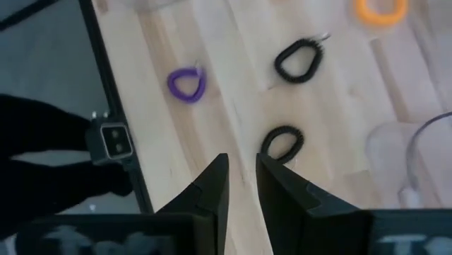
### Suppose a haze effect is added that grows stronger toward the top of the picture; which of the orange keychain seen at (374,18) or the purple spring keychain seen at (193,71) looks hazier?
The orange keychain.

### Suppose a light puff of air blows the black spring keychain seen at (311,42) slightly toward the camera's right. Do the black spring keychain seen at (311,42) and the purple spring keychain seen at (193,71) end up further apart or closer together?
Further apart.

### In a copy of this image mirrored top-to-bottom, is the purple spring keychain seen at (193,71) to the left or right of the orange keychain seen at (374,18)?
Left.

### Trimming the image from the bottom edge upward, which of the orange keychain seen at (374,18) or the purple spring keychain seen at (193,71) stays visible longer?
The orange keychain.

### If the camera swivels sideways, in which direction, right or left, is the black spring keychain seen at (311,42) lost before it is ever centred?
Left.

